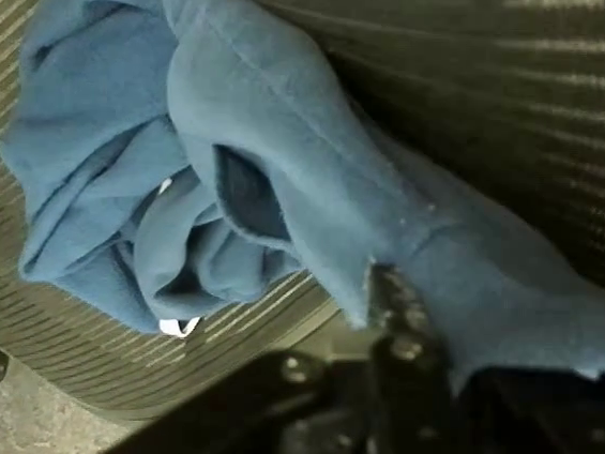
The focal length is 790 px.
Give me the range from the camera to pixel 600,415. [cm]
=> about 10.6 cm
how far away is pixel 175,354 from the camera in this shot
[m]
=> about 0.763 m
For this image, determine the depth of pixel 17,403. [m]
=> about 1.415 m
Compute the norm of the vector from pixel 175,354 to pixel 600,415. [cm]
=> about 68.5 cm
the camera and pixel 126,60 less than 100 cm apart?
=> yes
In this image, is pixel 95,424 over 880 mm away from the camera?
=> yes
